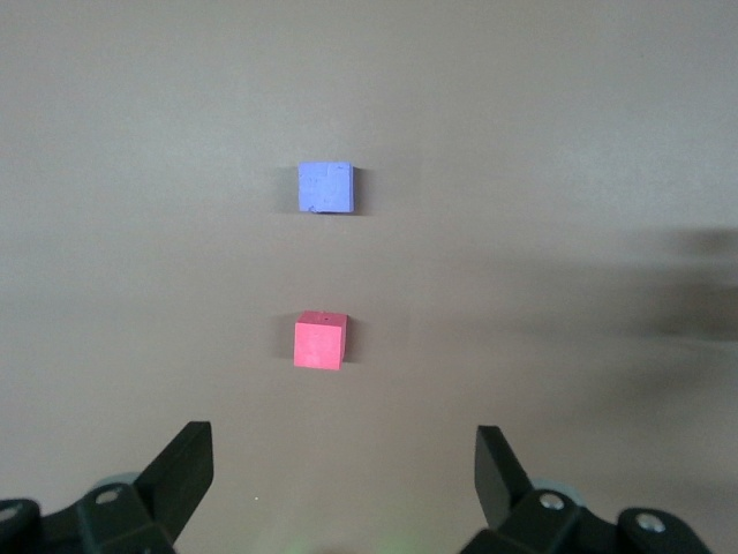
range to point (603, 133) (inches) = 22.3
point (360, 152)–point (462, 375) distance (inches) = 13.3
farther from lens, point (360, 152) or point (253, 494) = point (253, 494)
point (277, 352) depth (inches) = 25.2
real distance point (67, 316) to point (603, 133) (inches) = 30.7
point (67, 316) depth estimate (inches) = 25.3
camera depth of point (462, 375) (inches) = 24.9
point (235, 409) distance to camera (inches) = 25.9
